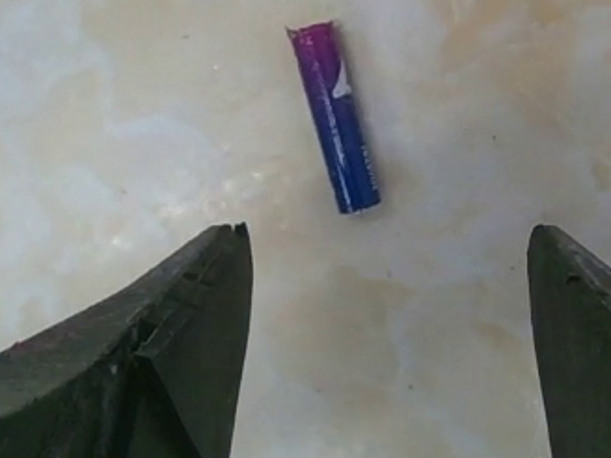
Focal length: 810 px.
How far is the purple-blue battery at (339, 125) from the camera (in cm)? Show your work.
Physical size ≈ 4.3 cm
Endpoints: (311, 26), (363, 209)
Apparent size = √((363 − 311)² + (209 − 26)²) = 190 px
Depth = focal length × physical size / apparent size = 810 × 4.3 / 190 = 18.3 cm
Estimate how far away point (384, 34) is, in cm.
18.8
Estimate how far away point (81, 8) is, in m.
0.19
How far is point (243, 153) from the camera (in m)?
0.19
